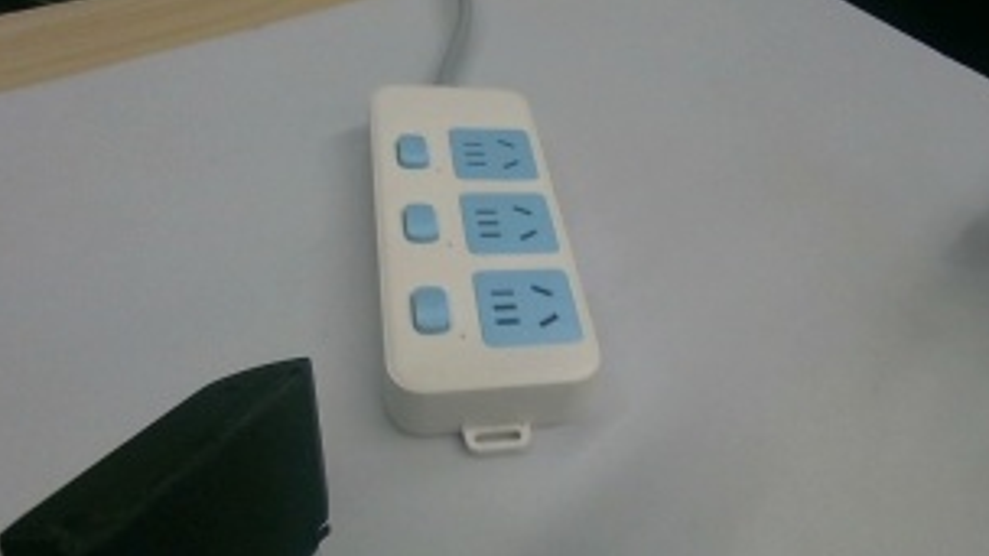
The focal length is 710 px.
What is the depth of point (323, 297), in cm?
26.8
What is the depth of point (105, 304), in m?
0.247
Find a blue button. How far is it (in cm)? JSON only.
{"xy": [427, 297], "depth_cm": 23.8}
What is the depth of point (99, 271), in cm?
25.5
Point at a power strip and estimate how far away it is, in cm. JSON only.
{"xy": [489, 339], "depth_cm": 23.5}
